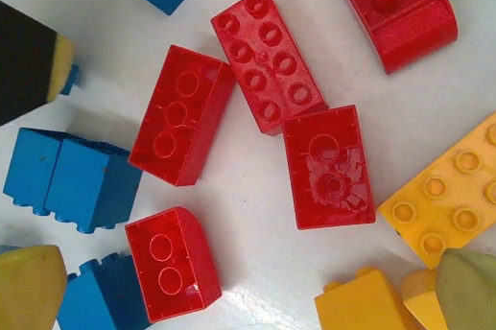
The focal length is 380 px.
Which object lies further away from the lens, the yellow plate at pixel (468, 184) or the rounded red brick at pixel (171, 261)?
That would be the rounded red brick.
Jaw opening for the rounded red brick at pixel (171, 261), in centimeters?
Around 3.7 centimeters, I'd say.
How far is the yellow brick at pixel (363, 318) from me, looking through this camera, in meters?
Looks like 0.145 meters.
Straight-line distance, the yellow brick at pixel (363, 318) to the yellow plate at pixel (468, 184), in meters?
My estimate is 0.068 meters.
